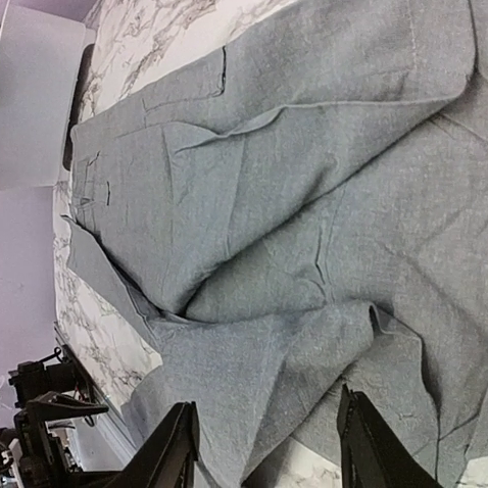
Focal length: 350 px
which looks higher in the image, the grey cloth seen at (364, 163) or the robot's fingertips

In the image, the grey cloth seen at (364, 163) appears higher than the robot's fingertips.

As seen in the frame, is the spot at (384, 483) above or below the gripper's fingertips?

The spot at (384, 483) appears below the gripper's fingertips in the frame.

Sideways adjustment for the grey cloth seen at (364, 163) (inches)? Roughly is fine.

Just about 2 inches to the right.

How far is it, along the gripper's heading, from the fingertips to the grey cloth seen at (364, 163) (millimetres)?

Looks like 91 millimetres.

